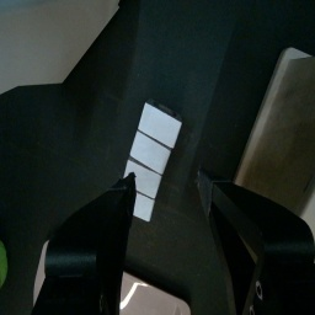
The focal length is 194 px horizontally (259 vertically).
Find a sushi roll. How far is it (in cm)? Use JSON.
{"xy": [154, 154], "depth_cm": 19.5}
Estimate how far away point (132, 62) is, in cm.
21.4
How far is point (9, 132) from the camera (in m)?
0.248
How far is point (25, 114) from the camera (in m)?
0.240
